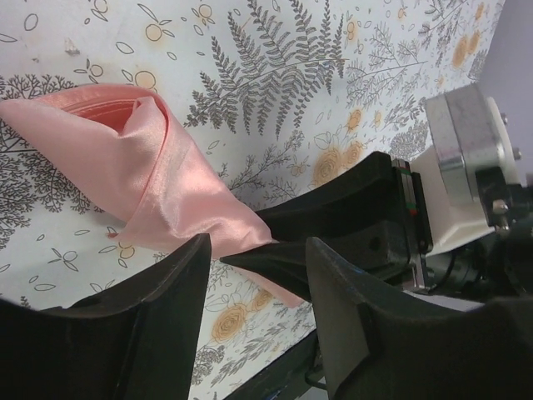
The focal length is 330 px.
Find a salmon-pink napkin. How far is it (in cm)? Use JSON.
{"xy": [113, 137], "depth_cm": 13.8}
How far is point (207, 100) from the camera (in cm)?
20.2
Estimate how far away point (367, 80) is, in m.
0.31
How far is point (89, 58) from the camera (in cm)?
15.2
